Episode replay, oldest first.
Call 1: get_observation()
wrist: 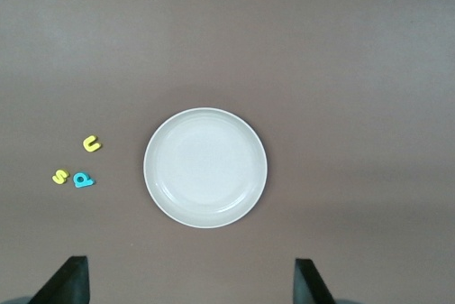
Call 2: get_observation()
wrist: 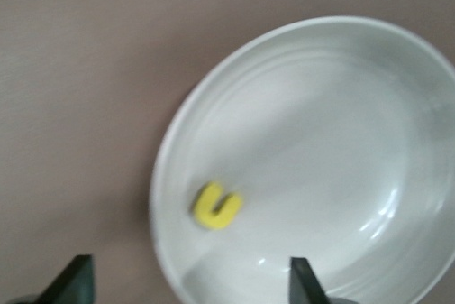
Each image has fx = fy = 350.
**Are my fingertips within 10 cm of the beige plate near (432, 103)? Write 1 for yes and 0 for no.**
0

